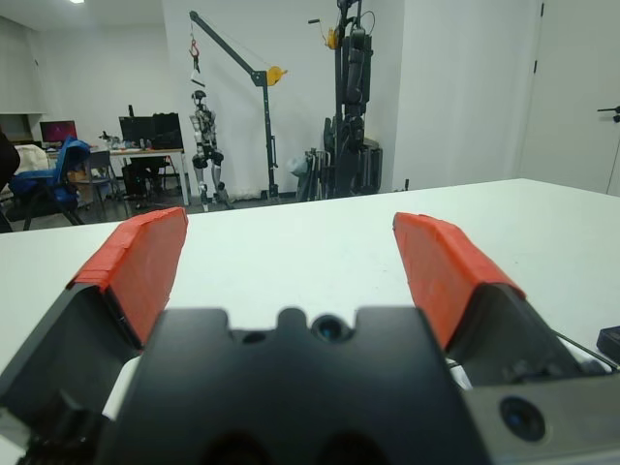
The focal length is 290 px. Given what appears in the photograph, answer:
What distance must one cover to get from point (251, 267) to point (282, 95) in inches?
128.86

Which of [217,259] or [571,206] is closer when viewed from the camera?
[217,259]

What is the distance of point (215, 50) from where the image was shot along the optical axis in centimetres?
293.3

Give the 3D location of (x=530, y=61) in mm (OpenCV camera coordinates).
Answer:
(2308, -1760, 2743)

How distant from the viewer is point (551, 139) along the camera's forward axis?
265.9 cm

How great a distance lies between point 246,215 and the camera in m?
0.618

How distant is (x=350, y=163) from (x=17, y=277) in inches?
90.79

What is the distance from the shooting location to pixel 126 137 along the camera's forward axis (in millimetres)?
3190

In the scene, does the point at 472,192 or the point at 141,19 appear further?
the point at 141,19

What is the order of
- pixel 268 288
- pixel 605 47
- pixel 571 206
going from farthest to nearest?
1. pixel 605 47
2. pixel 571 206
3. pixel 268 288

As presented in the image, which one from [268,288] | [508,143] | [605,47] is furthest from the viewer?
[508,143]

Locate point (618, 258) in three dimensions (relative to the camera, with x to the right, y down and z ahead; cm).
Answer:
(44.2, 2.0, 37.8)

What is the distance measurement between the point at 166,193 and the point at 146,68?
55.09 inches

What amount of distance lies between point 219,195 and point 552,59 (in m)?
3.391

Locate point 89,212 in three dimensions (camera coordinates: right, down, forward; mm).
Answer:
(-2111, -324, 3037)

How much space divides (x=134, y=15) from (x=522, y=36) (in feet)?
12.840

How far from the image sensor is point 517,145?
3036mm

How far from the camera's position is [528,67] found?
276.5 cm

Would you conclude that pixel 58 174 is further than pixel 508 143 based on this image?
No

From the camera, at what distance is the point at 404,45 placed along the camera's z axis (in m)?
2.706

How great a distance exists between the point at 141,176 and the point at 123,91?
0.974 metres

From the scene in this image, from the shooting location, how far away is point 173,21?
2.804m

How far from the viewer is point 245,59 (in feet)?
9.919
